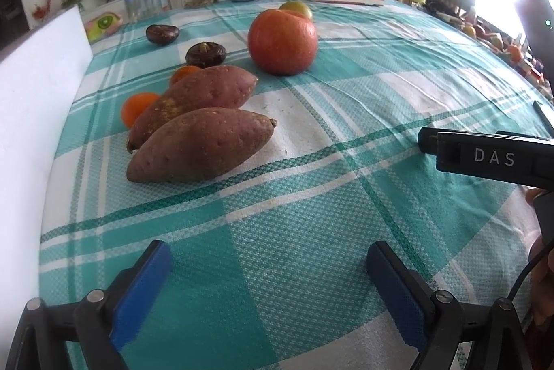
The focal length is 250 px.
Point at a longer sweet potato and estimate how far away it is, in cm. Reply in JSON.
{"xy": [203, 144], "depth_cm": 12.1}
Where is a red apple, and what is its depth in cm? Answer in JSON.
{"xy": [281, 39], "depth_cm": 18.5}
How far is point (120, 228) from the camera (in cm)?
12.1
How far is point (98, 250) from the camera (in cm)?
11.2
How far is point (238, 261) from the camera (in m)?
0.11
